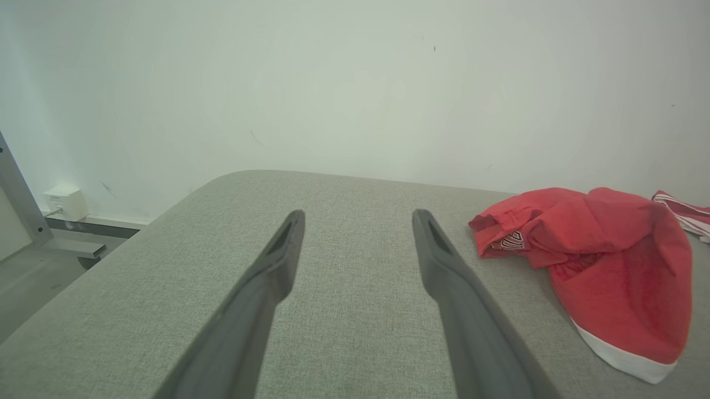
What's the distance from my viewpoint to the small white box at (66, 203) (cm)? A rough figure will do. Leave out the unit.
73

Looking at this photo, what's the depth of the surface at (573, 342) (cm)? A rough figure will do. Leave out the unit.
22

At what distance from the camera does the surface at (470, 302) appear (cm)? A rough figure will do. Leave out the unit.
7

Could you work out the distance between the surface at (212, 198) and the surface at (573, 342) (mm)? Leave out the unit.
474

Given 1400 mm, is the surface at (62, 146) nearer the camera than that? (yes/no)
Yes

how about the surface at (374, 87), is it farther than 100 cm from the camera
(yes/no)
No

